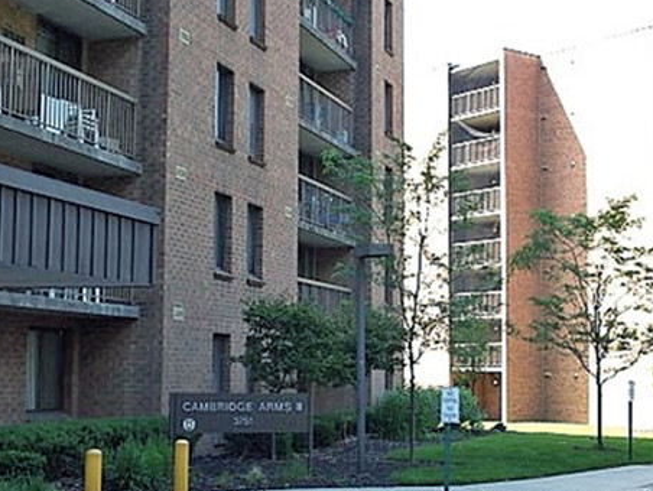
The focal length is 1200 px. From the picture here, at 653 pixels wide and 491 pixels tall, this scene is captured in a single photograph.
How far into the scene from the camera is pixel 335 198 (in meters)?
34.6

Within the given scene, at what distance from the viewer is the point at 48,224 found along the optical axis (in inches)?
350

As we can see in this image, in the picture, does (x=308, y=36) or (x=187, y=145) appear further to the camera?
(x=308, y=36)

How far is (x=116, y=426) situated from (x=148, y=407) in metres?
3.25

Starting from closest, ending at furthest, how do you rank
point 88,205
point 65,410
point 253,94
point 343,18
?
point 88,205 → point 65,410 → point 253,94 → point 343,18

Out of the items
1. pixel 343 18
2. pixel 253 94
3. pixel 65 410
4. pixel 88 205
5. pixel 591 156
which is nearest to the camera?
pixel 88 205

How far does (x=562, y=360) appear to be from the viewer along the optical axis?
54186 mm

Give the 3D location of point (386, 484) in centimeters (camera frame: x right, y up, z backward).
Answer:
(97, -387, -1951)

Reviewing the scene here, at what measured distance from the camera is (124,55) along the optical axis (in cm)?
2430

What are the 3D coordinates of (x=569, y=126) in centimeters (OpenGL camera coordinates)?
(1111, 544, -5536)

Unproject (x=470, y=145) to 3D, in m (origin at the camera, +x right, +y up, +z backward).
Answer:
(6.70, 4.68, -56.43)

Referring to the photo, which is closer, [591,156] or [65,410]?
[65,410]

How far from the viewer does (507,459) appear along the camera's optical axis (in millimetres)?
25367

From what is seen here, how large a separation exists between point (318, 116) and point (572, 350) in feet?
31.1

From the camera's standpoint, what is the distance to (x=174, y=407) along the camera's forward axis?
17928 millimetres

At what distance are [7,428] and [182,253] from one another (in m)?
7.28

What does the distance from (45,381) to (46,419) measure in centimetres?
92

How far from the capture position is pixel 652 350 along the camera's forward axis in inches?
1181

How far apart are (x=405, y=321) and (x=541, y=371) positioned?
1222 inches

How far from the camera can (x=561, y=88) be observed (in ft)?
184

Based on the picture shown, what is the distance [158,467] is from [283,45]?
48.9 ft

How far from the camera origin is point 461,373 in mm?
43496
